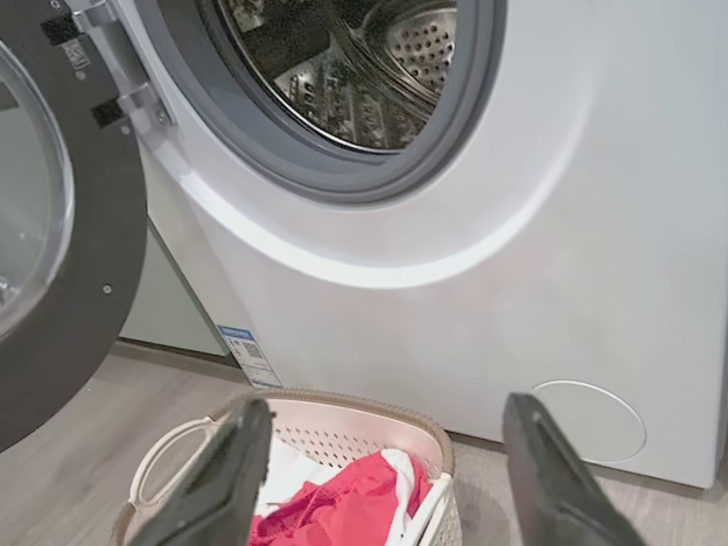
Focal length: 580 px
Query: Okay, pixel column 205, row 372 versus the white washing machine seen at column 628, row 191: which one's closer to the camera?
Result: The white washing machine seen at column 628, row 191
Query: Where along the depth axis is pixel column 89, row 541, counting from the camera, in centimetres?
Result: 69.2 cm
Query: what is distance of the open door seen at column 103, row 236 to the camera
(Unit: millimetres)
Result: 553 mm
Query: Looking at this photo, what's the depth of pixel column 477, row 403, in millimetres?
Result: 580 mm
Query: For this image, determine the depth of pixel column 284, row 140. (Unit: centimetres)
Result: 55.8 cm
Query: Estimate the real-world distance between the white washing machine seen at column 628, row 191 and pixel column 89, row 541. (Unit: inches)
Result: 28.5 in
